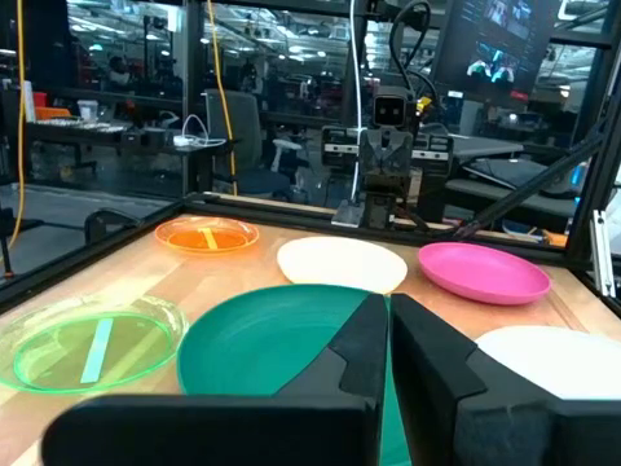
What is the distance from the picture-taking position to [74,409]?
0.037m

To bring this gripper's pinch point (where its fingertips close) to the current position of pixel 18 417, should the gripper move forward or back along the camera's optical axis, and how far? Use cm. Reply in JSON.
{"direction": "forward", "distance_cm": 20.7}

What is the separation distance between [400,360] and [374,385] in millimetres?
28

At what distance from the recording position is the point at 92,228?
0.657 meters

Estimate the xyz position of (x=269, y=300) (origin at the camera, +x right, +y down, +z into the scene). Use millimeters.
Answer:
(-42, 72, 449)

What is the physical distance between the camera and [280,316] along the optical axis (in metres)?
0.446

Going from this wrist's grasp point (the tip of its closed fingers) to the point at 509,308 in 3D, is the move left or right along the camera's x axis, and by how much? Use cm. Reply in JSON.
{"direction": "right", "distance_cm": 25.2}

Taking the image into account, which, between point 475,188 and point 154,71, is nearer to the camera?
point 475,188

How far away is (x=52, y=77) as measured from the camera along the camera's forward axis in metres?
3.466

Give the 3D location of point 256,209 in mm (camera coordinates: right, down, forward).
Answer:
(-102, -46, 826)

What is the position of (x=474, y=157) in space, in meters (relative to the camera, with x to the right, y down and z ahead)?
(0.445, -0.205, 1.104)

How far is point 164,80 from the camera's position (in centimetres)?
343.7

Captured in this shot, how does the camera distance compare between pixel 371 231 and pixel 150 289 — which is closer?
pixel 150 289

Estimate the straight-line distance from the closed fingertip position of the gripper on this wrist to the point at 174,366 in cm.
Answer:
32.3

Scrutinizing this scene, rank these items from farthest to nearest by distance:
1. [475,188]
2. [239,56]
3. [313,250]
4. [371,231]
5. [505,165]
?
1. [239,56]
2. [505,165]
3. [475,188]
4. [371,231]
5. [313,250]

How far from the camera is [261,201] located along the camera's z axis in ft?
2.894

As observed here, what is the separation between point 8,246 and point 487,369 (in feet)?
9.874

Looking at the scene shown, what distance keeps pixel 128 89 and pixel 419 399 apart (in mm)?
3873

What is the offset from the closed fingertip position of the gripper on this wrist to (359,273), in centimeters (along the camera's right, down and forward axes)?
(5.3, 4.0, 50.2)

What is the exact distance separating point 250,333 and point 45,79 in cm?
389.0

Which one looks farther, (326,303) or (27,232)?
(27,232)

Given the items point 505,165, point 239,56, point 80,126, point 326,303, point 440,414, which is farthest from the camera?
point 239,56

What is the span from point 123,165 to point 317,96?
1688 mm

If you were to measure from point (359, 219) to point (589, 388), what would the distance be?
0.475m

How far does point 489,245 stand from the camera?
0.753m

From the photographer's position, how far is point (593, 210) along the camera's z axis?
67.1 centimetres

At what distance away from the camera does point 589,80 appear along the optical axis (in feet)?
10.234
